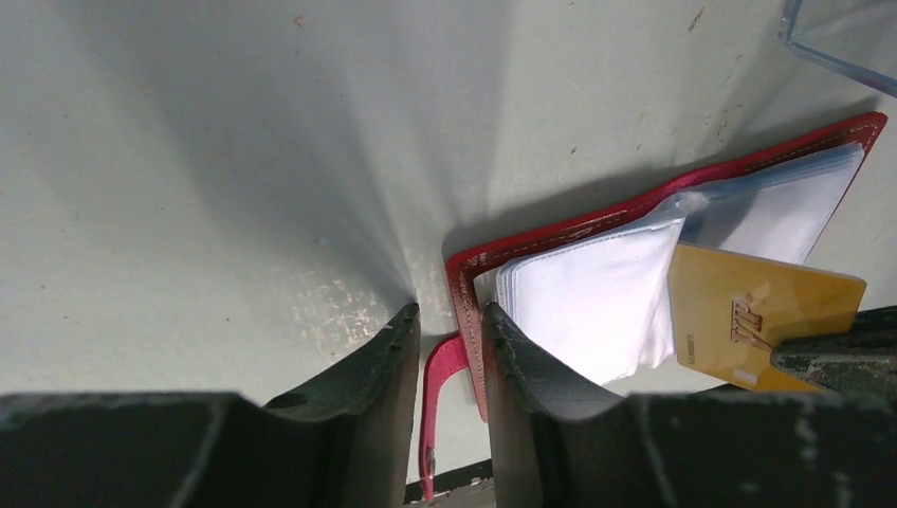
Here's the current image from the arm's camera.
<question>How much does the wrist need to advance for the fingertips to be even with the gold credit card? Write numbers in words.</question>
<answer>Seven millimetres</answer>
<question>Compute the distance from the fingertips to the red cover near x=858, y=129. Write numbers in words.</question>
<answer>One hundred fifty-four millimetres</answer>
<question>Should the hand be moved left or right to match up with the gold credit card?</question>
<answer>Right</answer>
